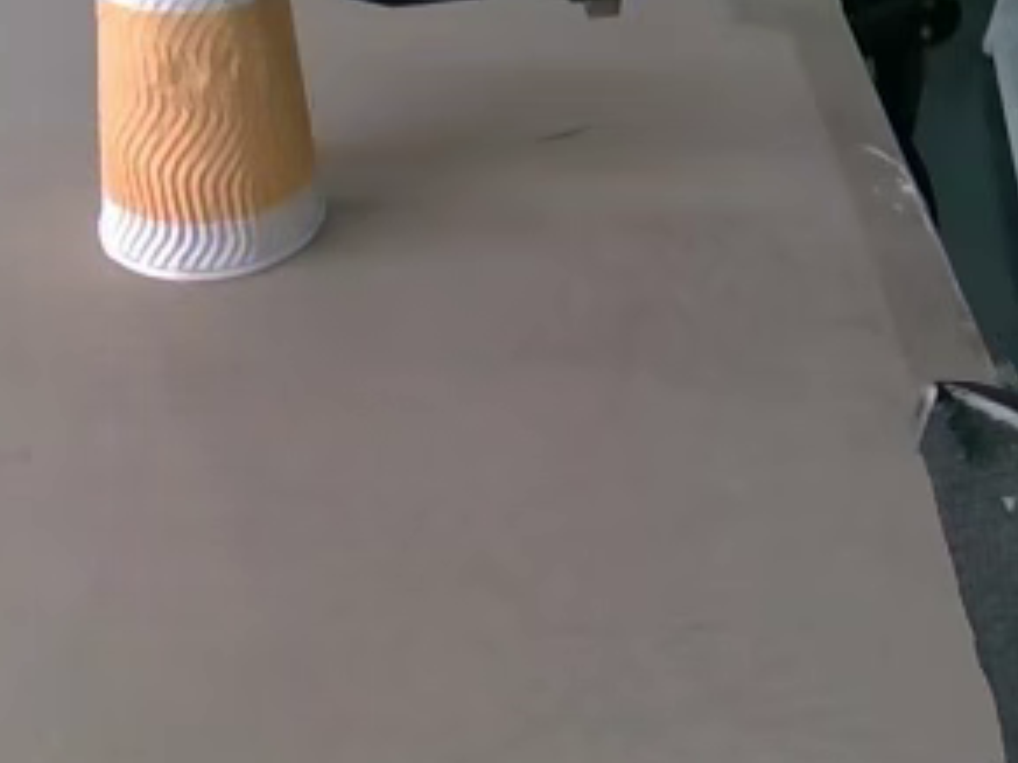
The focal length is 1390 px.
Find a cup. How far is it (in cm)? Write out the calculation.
Position in the image: (208, 124)
Endpoints: (101, 102), (304, 100)
Apparent span = √((304 - 101)² + (102 - 100)²) = 203 px
Real span ≈ 5.6 cm
Depth = focal length · real span / apparent span = 1390 · 5.6 / 203 = 38.3 cm
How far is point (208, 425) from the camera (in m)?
0.345
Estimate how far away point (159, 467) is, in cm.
33.3
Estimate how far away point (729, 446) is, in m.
0.335
